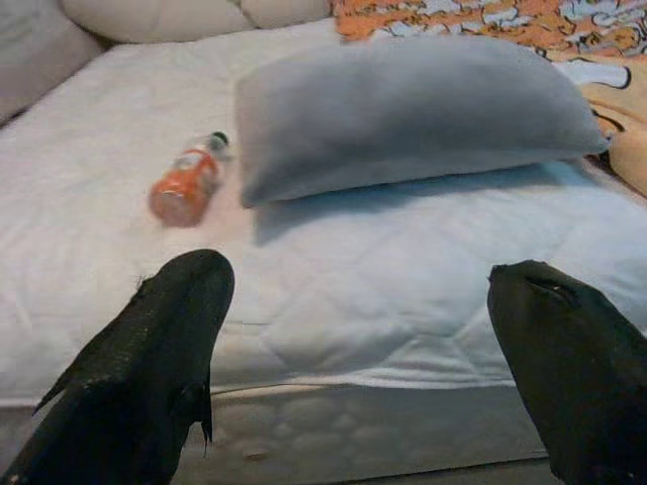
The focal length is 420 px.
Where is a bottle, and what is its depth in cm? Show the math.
Location: (180, 196)
Opposite edges: (172, 167), (215, 190)
Span in pixels = √((215 − 172)² + (190 − 167)²) = 49 px
True span ≈ 5.7 cm
Distance from the camera = focal length × true span ÷ span in pixels = 420 × 5.7 ÷ 49 = 48.9 cm
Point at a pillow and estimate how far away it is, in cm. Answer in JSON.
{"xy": [389, 110], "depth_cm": 39.7}
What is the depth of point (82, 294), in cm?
41.8
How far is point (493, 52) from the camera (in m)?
0.424
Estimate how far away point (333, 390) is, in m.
0.405
